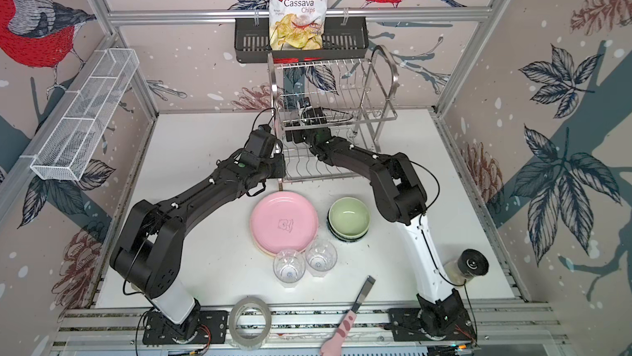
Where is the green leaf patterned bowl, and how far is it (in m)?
(347, 229), 0.876 m
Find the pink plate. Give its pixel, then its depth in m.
(282, 220), 0.908 m
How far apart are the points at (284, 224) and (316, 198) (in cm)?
14.6
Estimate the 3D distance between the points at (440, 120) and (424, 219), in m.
0.773
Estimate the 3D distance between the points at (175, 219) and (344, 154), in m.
0.444
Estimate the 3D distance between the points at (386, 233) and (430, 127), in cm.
52.7
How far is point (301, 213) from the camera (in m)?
0.908
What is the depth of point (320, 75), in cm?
117.4
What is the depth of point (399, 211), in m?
0.622
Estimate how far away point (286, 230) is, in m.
0.888
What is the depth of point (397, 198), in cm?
62.5
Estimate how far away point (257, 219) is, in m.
0.911
